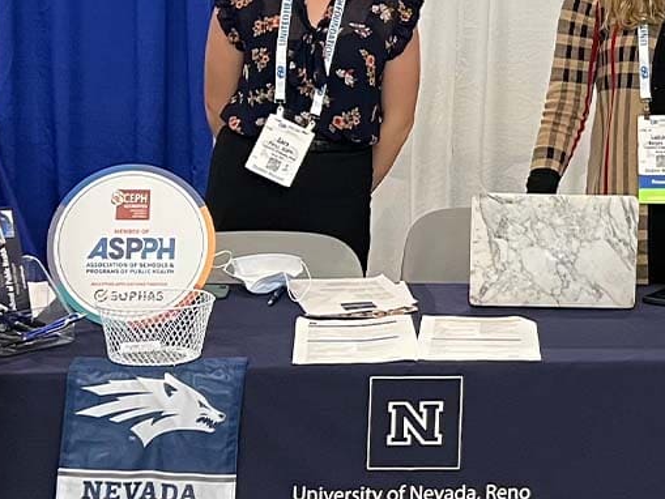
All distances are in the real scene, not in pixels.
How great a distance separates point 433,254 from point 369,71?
0.44 m

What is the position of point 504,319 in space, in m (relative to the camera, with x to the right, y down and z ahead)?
(0.31, 0.13, 2.82)

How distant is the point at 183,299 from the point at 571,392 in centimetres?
66

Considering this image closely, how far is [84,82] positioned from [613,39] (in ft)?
5.67

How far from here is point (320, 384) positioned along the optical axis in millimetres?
2568

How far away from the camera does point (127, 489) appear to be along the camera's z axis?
2.57 m

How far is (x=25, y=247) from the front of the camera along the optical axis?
4400mm

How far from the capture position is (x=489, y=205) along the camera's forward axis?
2901 millimetres

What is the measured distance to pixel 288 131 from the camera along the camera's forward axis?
3595mm

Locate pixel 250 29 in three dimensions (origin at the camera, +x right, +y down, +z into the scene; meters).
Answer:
(-0.18, -0.50, 3.62)

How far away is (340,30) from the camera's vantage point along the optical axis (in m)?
3.58

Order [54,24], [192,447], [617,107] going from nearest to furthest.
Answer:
1. [192,447]
2. [617,107]
3. [54,24]

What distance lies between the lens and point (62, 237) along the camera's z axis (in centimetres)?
268

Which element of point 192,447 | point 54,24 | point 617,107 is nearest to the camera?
point 192,447

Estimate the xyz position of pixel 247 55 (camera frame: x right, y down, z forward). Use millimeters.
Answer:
(-192, -441, 3631)

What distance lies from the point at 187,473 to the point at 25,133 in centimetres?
219

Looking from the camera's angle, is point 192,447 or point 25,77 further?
point 25,77

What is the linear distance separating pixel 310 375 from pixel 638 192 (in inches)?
45.6

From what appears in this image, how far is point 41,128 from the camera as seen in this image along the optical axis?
455cm

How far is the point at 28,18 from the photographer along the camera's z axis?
14.8 ft

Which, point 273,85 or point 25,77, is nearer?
point 273,85

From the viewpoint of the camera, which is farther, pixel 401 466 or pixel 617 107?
pixel 617 107

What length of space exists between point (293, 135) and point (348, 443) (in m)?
1.17
